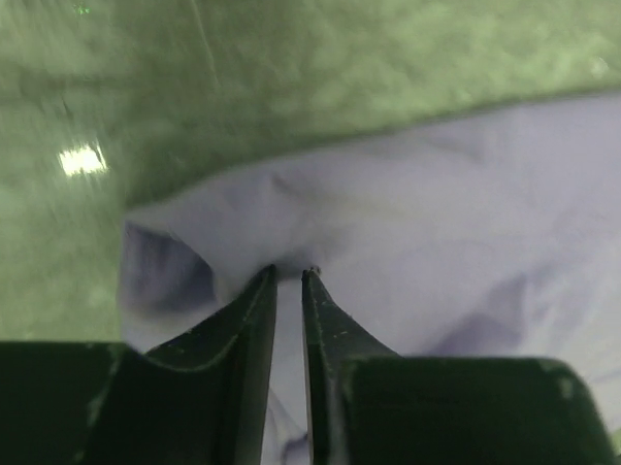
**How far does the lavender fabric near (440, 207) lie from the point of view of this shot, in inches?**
Approximately 6.4 inches.

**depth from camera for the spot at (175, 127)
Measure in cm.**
Approximately 11.7 centimeters.

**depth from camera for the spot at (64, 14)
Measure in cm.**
Approximately 9.5 centimeters.

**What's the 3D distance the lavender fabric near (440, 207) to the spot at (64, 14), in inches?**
Approximately 5.4 inches.

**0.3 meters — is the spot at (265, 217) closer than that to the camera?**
Yes.

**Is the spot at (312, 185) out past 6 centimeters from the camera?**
Yes.

